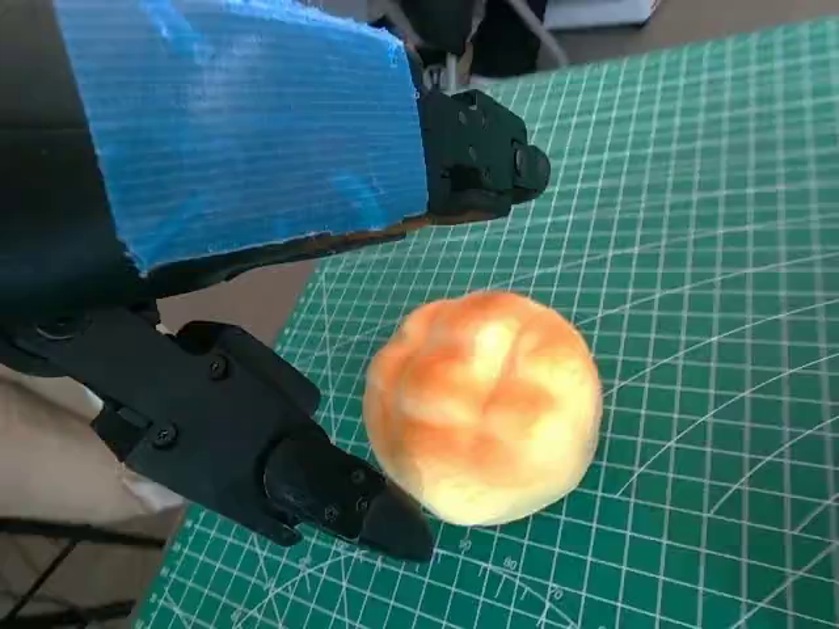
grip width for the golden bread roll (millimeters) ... 71
